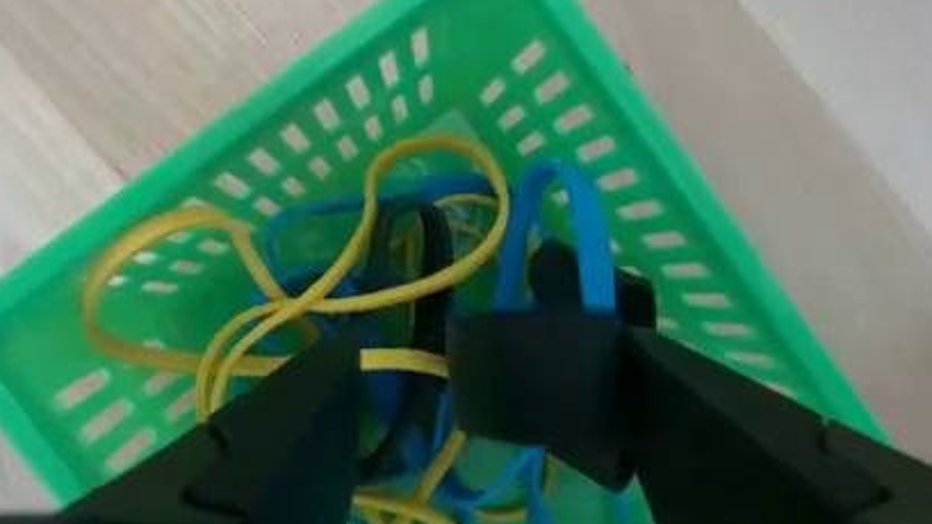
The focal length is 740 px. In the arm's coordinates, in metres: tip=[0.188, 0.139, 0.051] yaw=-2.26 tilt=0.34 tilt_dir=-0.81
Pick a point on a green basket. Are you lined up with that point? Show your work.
Green basket: pixel (650, 228)
Where the gripper would land: (501, 361)
Offset right in the image ≈ 0.032 m
Offset up in the image ≈ 0.020 m
Image right, in the arm's axes = (cos(yaw), sin(yaw)) = (cos(-2.26), sin(-2.26)) = (-0.636, -0.772)
Image up, in the arm's axes = (-sin(yaw), cos(yaw)) = (0.772, -0.636)
Move = offset right × image right + offset up × image up = 0.032 × (-0.636, -0.772) + 0.020 × (0.772, -0.636) = (-0.005, -0.037) m
Target = tip + move = (0.188, 0.139) + (-0.005, -0.037) = (0.183, 0.102) m
Length of the move = √((-0.005)² + (-0.037)²) = 0.037 m
Lined up (within 0.02 m)? 0.037 ≥ 0.02, so no
